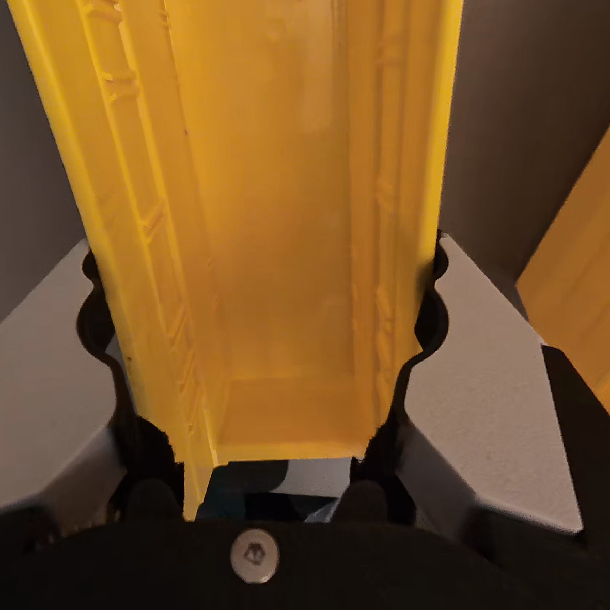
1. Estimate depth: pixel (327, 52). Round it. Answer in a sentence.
It's 7 in away.
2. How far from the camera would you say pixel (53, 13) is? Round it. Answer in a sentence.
I'd say 4 in.
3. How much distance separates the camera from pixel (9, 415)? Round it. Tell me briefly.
3 in.
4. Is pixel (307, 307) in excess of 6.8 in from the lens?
yes
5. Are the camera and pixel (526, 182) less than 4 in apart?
no
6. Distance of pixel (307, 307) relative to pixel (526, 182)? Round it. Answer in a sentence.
It comes to 6 in.
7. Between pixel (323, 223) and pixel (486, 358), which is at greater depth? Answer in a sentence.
Pixel (323, 223) is farther.
